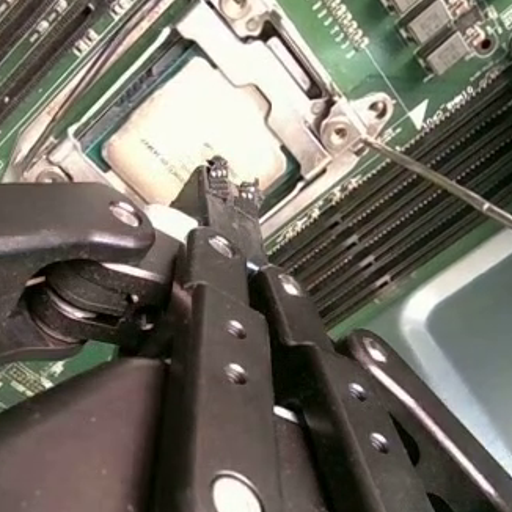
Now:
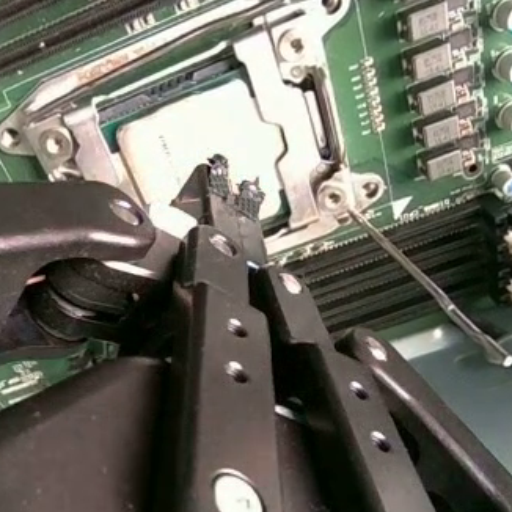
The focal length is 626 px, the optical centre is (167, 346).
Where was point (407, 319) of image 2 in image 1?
[475, 226]
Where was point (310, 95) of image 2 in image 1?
[274, 41]
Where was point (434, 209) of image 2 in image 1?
[458, 103]
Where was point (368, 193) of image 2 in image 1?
[377, 114]
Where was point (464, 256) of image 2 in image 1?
[511, 140]
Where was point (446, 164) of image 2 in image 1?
[449, 52]
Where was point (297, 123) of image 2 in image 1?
[271, 75]
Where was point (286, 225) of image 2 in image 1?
[301, 178]
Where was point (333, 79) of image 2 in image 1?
[291, 16]
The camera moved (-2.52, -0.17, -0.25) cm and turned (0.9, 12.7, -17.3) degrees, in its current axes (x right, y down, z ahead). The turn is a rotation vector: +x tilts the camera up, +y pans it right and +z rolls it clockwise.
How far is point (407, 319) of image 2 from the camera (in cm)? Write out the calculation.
In image 1: (475, 226)
Lens distortion: small
Without the rotation = (475, 226) rotated by (-0.9, -12.7, 17.3) degrees = (337, 315)
Disparity in x = 337 - 407 = -70 px
Pixels from centre = 337 - 167 = 170 px
Depth = (focal length · move right - pixels from centre · move ahead) / disparity = (626 · (-2.52) - 170 · (-0.25)) / (-70) = (-1577.52 - (-42.5)) / (-70) = -1535.02 / (-70) = 21.9 cm
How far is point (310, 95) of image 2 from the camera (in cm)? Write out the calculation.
In image 1: (274, 41)
Lens distortion: small
Without the rotation = (274, 41) rotated by (-0.9, -12.7, 17.3) degrees = (217, 85)
Disparity in x = 217 - 310 = -93 px
Pixels from centre = 217 - 167 = 50 px
Depth = (focal length · move right - pixels from centre · move ahead) / disparity = (626 · (-2.52) - 50 · (-0.25)) / (-93) = (-1577.52 - (-12.5)) / (-93) = -1565.02 / (-93) = 16.8 cm
